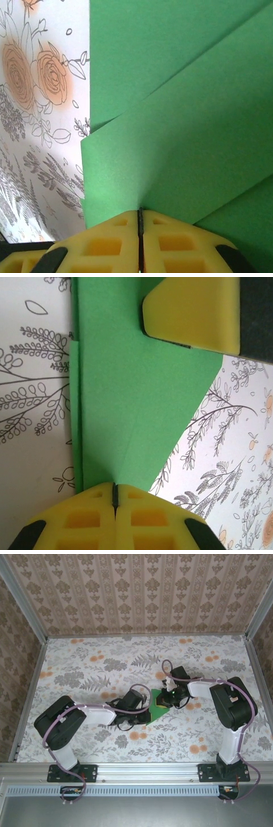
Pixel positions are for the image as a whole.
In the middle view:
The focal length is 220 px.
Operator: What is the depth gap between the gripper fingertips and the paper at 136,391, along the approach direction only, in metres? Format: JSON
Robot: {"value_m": 0.021}
